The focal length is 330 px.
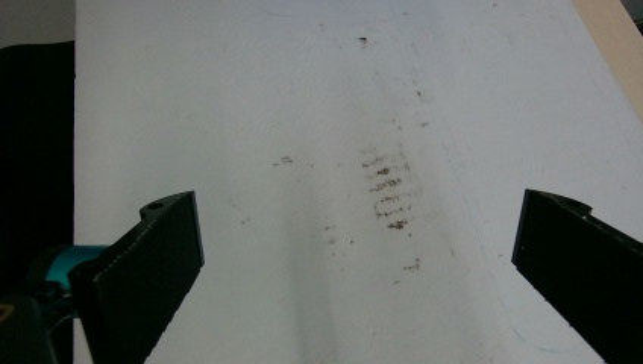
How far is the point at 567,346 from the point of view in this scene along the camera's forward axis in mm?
240

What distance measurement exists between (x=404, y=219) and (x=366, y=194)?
0.116 feet

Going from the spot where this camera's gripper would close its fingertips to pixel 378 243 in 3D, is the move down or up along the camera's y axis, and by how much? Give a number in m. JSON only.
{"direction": "down", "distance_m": 0.038}

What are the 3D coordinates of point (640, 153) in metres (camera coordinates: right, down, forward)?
(0.291, -0.026, 0.298)

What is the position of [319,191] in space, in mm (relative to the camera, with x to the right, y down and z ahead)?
(-1, 7, 261)

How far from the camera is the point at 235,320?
22.8 centimetres

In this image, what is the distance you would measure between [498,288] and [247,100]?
0.25 metres

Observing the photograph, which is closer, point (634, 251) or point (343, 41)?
point (634, 251)

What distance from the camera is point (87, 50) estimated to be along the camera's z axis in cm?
28.4

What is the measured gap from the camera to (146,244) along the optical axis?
72mm

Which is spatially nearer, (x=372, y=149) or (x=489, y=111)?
(x=372, y=149)

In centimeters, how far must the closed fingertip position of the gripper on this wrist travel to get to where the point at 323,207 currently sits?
14.6

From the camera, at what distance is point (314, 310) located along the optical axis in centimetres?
23.4

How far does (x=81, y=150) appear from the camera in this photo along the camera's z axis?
25.6 cm

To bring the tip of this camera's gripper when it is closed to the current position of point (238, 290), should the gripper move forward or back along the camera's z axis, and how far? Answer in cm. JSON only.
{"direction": "forward", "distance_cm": 12.2}

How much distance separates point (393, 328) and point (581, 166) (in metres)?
0.22

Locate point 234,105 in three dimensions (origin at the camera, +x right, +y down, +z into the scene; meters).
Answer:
(-0.073, -0.065, 0.279)

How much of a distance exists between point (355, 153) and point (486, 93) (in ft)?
0.46

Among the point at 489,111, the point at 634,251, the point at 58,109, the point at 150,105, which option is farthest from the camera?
the point at 58,109

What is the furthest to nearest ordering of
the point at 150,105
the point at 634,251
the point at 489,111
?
the point at 489,111
the point at 150,105
the point at 634,251

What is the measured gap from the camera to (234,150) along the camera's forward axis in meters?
0.27

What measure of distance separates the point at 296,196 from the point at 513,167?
188 millimetres

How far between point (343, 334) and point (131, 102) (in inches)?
9.80

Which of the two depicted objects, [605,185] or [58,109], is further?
[58,109]

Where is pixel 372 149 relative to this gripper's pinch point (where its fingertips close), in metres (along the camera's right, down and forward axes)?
(0.035, -0.036, 0.164)

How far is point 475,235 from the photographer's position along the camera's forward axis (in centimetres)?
26.1

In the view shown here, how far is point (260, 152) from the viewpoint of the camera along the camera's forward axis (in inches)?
10.55
